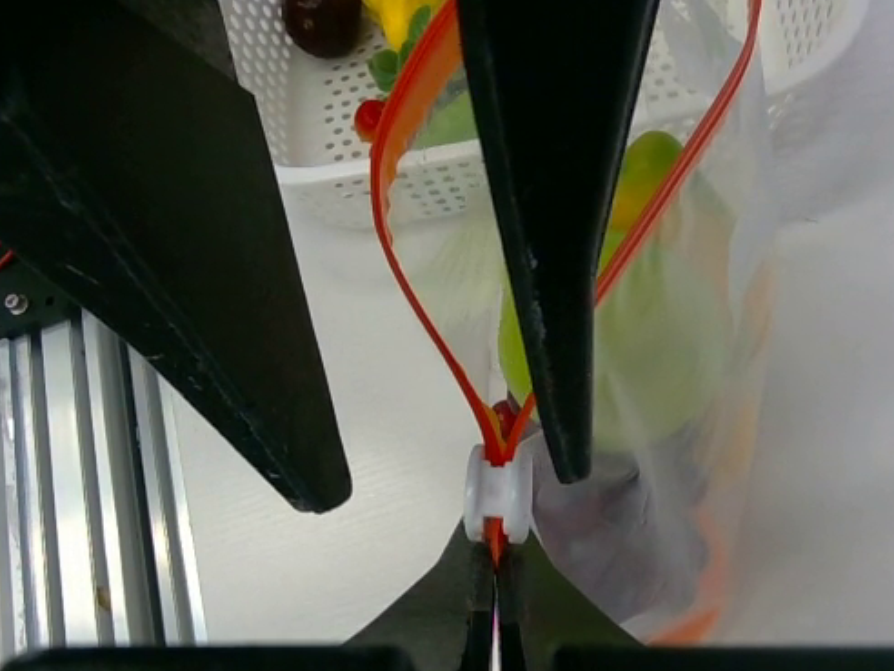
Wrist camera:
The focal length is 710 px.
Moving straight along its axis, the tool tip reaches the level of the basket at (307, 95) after 40.2 centimetres.
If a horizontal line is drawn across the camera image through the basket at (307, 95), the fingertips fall below it.
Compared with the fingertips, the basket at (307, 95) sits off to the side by 12.9 centimetres to the left.
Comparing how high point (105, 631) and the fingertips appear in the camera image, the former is lower.
